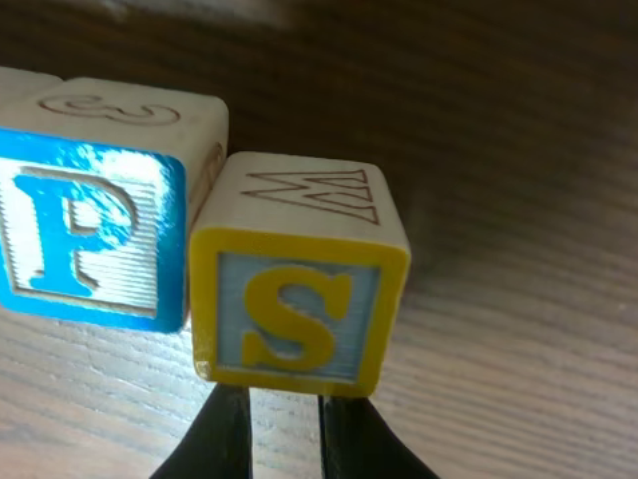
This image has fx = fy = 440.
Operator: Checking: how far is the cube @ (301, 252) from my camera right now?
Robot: approx. 2.3 in
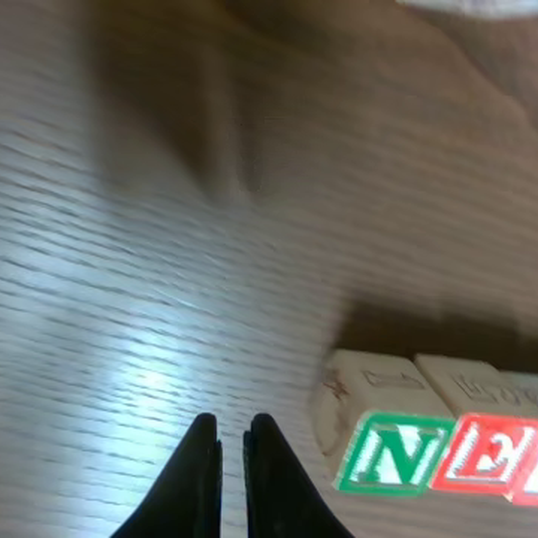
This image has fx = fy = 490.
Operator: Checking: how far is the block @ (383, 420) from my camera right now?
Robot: approx. 5.0 in
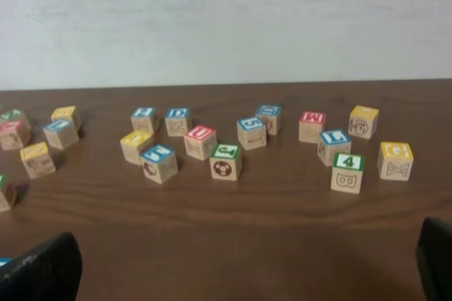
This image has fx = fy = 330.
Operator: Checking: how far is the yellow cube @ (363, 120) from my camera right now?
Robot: approx. 16.9 in
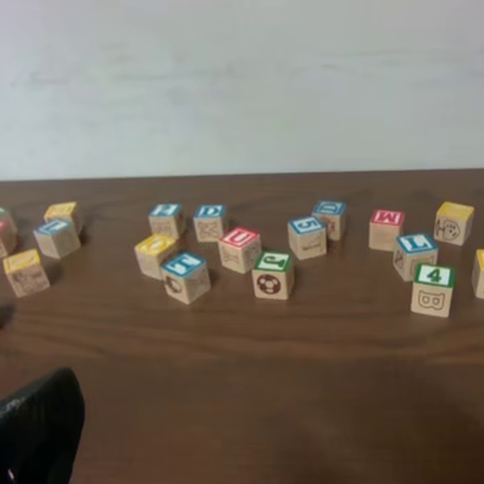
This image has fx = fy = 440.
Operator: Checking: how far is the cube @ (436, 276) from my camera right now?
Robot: approx. 13.6 in
